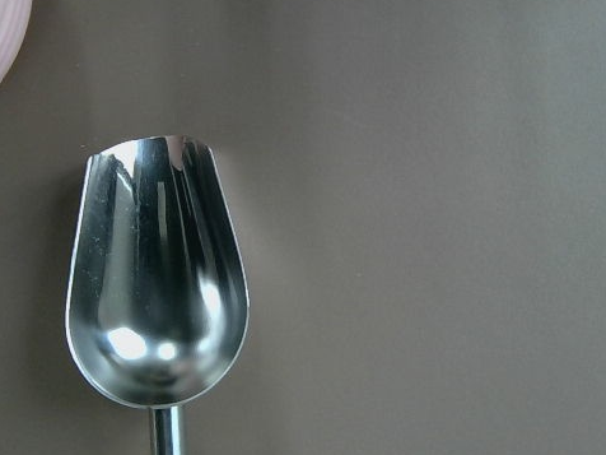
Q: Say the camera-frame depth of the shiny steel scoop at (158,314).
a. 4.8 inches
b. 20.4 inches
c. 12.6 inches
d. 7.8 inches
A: c
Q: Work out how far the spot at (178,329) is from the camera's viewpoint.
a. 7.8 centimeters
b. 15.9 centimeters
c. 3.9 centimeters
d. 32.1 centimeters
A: d
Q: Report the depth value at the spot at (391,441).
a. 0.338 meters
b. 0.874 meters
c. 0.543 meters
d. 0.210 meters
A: a
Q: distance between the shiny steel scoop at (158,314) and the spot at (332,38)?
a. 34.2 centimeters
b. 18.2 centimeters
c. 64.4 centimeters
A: b
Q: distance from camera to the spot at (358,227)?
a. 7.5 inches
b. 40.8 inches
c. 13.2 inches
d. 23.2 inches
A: c
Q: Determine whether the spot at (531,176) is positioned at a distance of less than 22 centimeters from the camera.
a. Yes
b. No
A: b
